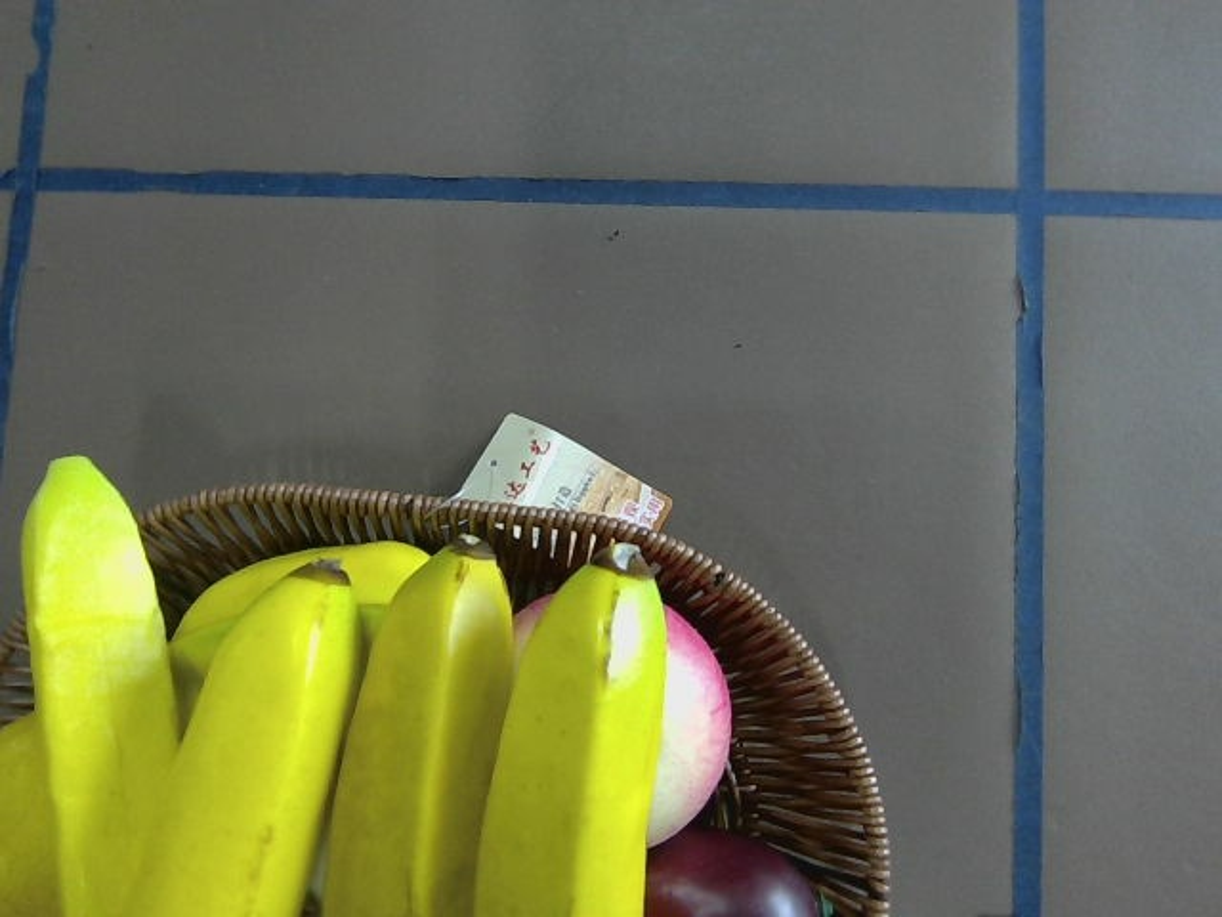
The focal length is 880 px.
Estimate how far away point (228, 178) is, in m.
0.36
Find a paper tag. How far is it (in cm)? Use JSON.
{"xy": [531, 467], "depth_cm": 33.0}
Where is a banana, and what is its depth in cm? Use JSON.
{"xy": [566, 816], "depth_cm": 20.9}
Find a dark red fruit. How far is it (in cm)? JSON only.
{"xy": [707, 874], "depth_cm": 26.9}
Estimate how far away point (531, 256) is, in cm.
34.8
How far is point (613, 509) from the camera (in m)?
0.33
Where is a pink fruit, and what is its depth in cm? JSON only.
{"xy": [694, 755], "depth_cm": 25.5}
